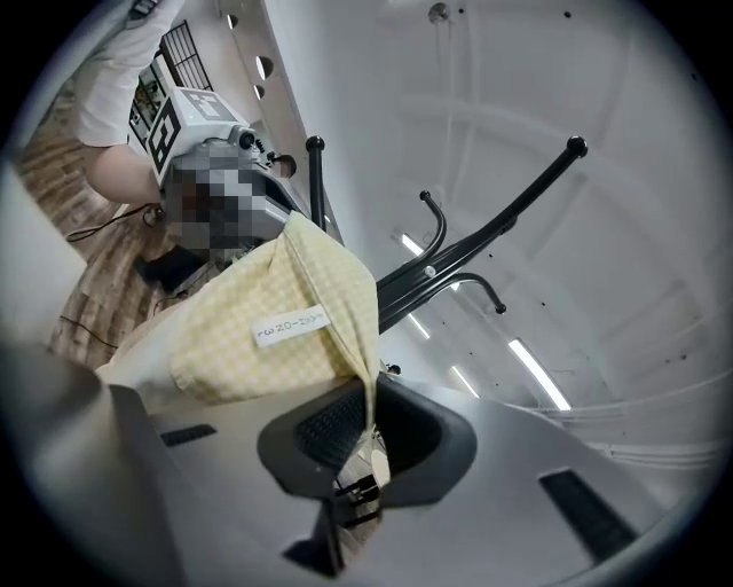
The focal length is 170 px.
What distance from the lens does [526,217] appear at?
5.162ft

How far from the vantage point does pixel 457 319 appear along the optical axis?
370.5 cm

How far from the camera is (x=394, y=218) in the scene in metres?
3.960

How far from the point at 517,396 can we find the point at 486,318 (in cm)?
202.3

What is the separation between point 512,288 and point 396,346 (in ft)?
12.092

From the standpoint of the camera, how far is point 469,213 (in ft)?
7.495

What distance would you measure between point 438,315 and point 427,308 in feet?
1.255

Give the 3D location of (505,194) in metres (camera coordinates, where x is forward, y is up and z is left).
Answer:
(1.664, 1.237, -1.673)

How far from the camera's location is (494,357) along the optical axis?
3101mm

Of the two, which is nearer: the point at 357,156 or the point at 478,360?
the point at 357,156

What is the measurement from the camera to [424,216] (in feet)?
10.166

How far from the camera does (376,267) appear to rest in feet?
17.012

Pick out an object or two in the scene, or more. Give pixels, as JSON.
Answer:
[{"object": "white label", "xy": [286, 326]}]

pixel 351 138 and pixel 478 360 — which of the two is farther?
pixel 478 360

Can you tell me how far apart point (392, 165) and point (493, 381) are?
5.308 metres

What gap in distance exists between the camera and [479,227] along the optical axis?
7.384 ft

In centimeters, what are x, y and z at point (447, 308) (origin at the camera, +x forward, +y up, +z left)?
(389.1, -35.7, -179.5)

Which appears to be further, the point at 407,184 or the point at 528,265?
the point at 407,184
